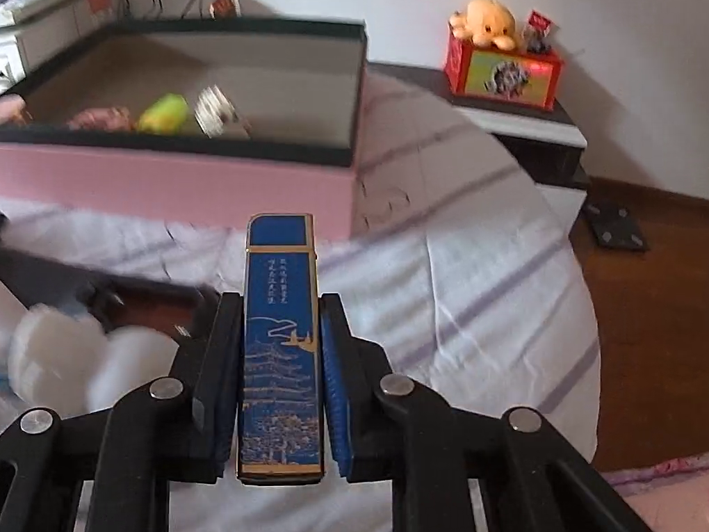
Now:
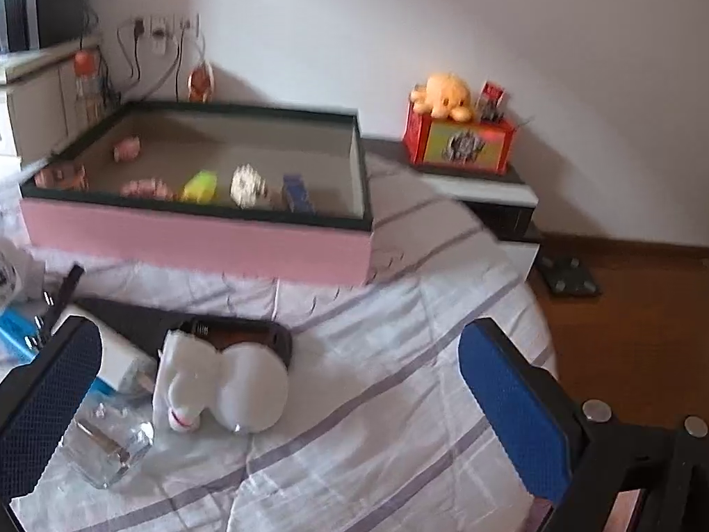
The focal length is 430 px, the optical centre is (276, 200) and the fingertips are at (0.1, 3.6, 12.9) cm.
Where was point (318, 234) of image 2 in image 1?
[287, 170]
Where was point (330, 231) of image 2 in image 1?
[301, 166]
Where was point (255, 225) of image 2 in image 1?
[211, 160]
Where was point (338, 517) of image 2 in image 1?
out of view
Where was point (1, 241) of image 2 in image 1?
out of view
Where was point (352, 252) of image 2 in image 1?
[328, 194]
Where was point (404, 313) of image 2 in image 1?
[395, 287]
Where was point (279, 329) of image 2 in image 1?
[205, 303]
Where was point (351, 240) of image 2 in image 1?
[327, 179]
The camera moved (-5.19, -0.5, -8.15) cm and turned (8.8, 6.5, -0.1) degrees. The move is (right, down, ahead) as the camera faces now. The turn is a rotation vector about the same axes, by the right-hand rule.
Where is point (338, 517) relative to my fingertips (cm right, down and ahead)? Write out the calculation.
Match in image 1: out of view, so can't triangulate
Depth ~ 15.5 cm
Right of the camera ~ 2.8 cm
Down from the camera ~ 14.4 cm
From the fingertips = (right, down, depth) - fingertips = (2.8, 14.4, 15.5) - (0.1, 3.6, 12.9) = (2.7, 10.8, 2.6) cm
Between the fingers? no
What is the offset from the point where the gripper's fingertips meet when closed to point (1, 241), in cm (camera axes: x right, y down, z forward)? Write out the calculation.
Match in image 1: out of view, so can't triangulate
Depth ~ 25.0 cm
Right of the camera ~ -18.9 cm
Down from the camera ~ 2.8 cm
From the fingertips = (right, down, depth) - fingertips = (-18.9, 2.8, 25.0) - (0.1, 3.6, 12.9) = (-19.0, -0.8, 12.1) cm
Between the fingers? no
